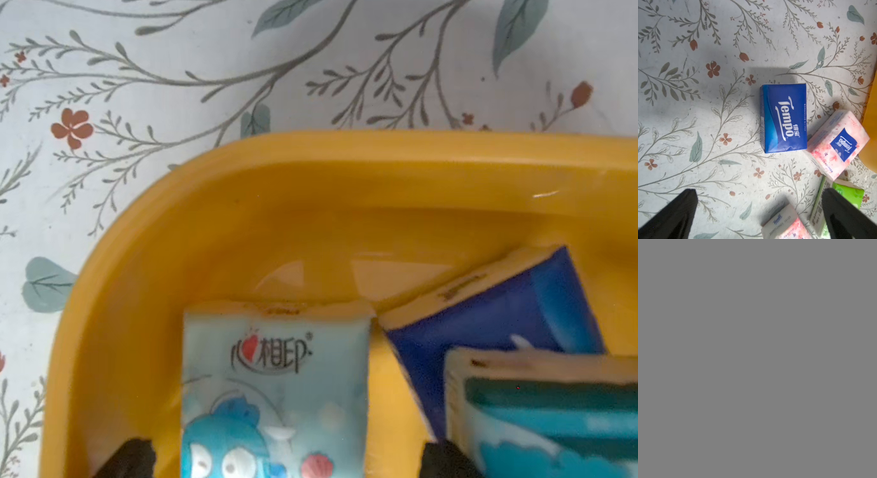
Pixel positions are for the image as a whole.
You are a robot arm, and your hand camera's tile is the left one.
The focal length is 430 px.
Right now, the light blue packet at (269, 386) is 0.017 metres from the gripper tips.
